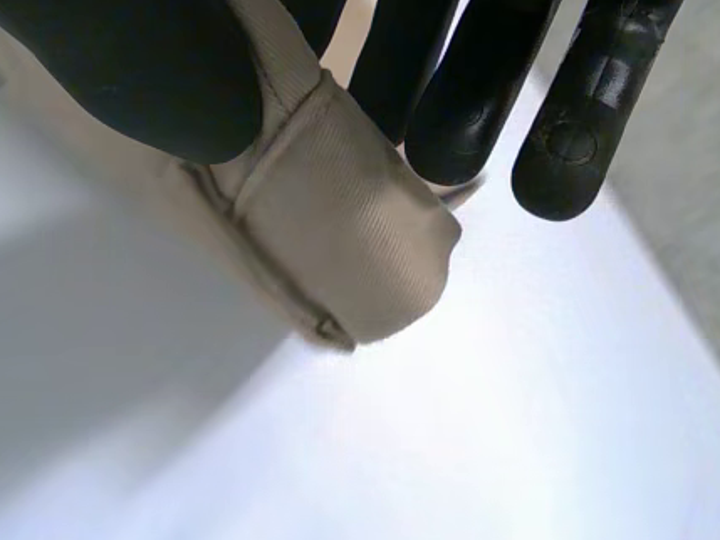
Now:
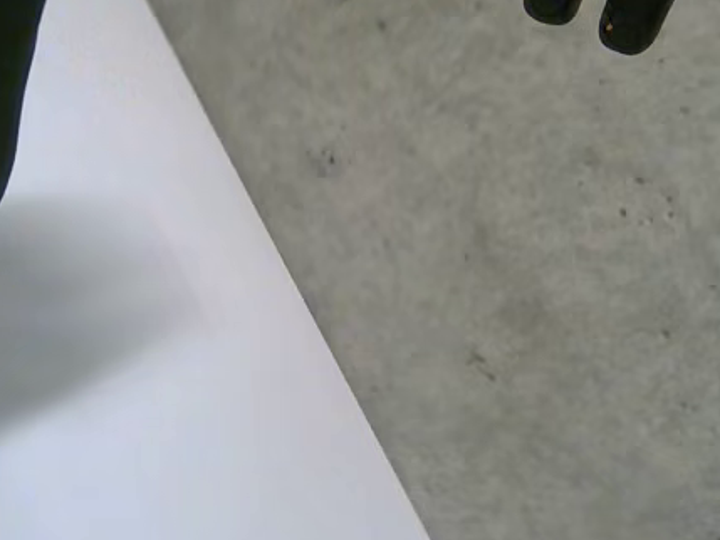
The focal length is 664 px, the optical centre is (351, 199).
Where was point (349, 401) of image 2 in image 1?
[647, 257]
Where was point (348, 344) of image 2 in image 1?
[643, 212]
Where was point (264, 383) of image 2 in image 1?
[580, 241]
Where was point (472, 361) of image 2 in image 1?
out of view
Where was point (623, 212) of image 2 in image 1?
out of view
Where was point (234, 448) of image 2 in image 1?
[565, 285]
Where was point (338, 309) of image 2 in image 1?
[633, 184]
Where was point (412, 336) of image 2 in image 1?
[700, 203]
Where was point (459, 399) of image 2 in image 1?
out of view
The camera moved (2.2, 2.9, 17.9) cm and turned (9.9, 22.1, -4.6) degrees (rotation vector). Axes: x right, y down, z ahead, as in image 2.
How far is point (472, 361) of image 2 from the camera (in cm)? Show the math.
In image 1: out of view, so can't triangulate
Depth ~ 54.3 cm
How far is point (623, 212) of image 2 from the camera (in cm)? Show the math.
In image 1: out of view, so can't triangulate
Depth ~ 51.2 cm
